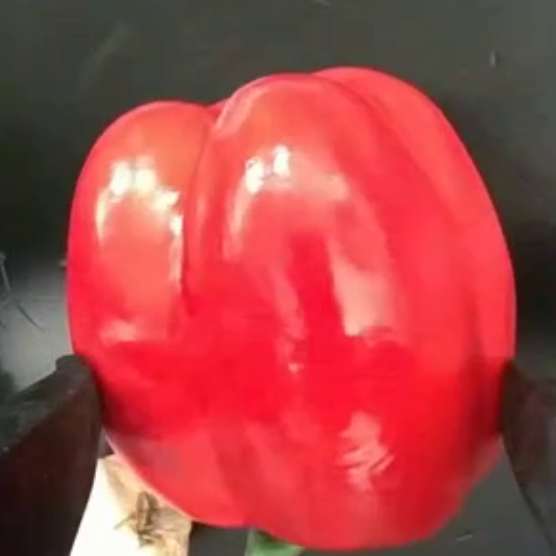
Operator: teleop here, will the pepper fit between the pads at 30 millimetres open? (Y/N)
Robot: N.
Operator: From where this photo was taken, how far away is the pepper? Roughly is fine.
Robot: 91 millimetres.
